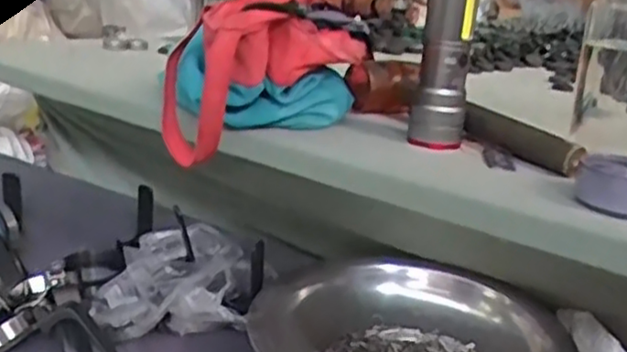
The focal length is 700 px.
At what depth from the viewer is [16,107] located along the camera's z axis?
1147 millimetres

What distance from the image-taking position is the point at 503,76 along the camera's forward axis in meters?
1.125

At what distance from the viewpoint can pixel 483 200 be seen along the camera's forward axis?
20.09 inches

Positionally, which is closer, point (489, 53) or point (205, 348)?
point (205, 348)

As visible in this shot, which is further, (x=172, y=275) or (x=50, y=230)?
(x=50, y=230)

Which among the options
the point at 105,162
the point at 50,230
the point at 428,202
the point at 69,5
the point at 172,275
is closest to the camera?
the point at 428,202

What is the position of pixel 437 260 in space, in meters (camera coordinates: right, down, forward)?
(0.120, 0.082, 0.682)

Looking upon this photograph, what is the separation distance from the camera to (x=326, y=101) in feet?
2.102

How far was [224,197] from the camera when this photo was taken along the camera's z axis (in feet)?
2.994

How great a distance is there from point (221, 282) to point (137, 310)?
78 millimetres

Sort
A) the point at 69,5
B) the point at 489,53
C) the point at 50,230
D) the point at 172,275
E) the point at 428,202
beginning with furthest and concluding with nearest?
the point at 69,5
the point at 489,53
the point at 50,230
the point at 172,275
the point at 428,202

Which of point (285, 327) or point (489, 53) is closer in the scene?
point (285, 327)

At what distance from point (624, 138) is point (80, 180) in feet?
2.425

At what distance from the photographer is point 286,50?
1.931 ft

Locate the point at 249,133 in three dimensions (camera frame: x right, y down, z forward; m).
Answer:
(-0.055, -0.037, 0.611)

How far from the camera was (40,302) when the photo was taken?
57.6cm

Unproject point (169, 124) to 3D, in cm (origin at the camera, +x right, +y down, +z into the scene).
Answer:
(-13.6, -4.9, 67.0)

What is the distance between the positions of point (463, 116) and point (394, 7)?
862mm

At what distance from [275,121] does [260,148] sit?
30 millimetres

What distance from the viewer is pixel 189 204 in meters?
0.942

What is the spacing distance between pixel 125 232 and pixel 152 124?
16.0 centimetres

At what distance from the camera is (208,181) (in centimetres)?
89.0

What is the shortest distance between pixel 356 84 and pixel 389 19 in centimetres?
78.0
